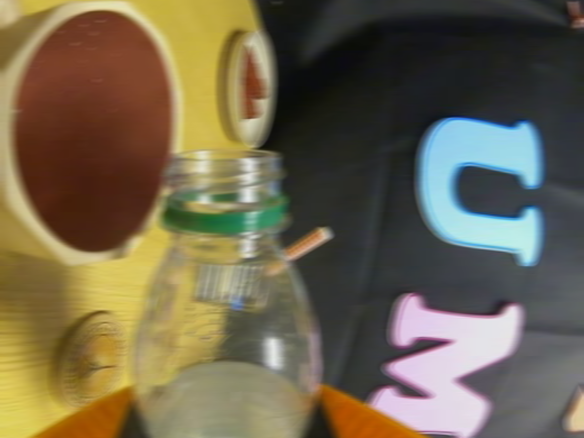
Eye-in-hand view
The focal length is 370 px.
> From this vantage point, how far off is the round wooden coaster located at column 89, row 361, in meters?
0.226
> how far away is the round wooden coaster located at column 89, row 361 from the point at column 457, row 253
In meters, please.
0.661
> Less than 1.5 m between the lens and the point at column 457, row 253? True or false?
true
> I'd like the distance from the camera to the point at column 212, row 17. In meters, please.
0.444
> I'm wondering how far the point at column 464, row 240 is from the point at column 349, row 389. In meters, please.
0.398
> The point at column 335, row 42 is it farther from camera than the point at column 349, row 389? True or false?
true
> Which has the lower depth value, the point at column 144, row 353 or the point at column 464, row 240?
point at column 144, row 353
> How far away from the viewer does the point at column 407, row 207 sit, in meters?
0.701
